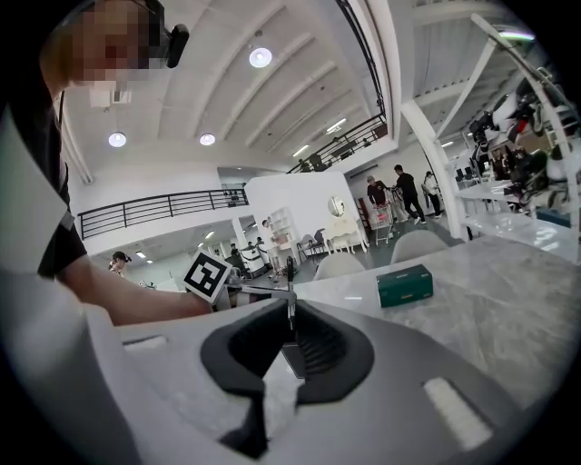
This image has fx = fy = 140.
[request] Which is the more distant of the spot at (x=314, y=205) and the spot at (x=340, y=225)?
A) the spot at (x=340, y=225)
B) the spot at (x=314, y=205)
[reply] B) the spot at (x=314, y=205)
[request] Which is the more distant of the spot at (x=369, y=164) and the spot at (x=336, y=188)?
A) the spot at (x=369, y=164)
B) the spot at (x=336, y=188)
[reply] A) the spot at (x=369, y=164)
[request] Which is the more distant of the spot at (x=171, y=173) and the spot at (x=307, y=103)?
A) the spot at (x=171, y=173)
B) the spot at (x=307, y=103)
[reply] B) the spot at (x=307, y=103)
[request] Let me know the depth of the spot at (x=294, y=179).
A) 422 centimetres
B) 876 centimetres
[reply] A) 422 centimetres
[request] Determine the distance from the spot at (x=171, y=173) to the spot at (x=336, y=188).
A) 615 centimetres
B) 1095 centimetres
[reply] A) 615 centimetres
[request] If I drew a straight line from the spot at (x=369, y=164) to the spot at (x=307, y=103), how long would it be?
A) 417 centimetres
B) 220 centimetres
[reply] A) 417 centimetres
